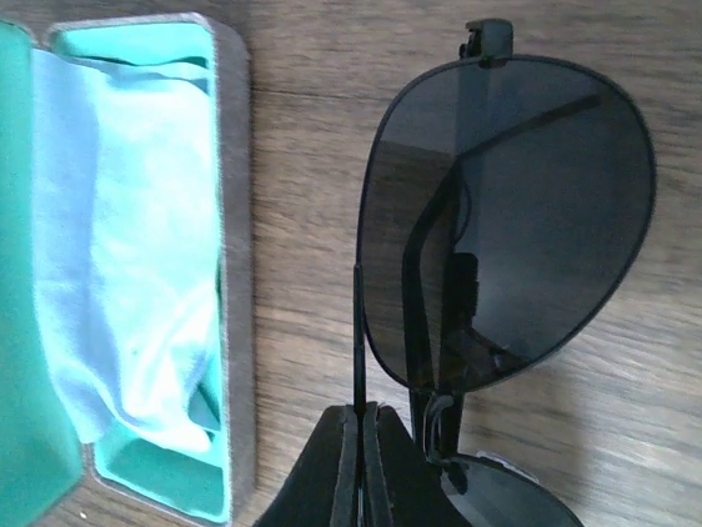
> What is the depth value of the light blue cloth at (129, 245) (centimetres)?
Around 16.1 centimetres
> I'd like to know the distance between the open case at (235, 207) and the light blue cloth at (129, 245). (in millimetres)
Around 46 millimetres
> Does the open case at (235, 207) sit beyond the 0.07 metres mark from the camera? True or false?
True
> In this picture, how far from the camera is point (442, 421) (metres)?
Around 0.111 metres
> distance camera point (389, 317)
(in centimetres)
Around 10.8 centimetres
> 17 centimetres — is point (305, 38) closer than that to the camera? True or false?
True
